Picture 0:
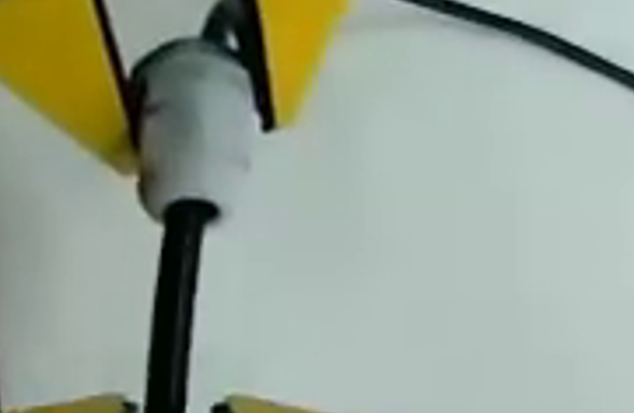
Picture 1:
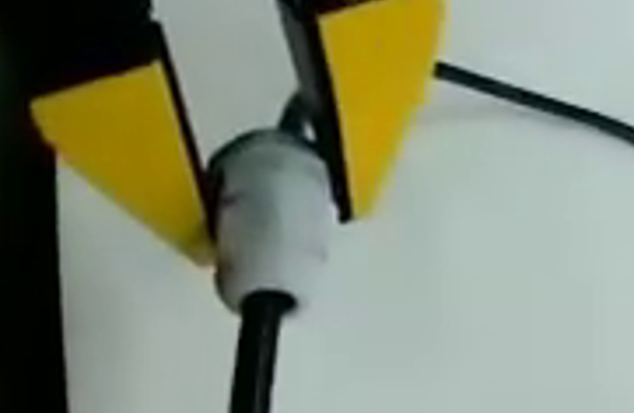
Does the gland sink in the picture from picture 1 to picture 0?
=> no
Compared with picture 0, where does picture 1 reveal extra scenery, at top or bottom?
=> top
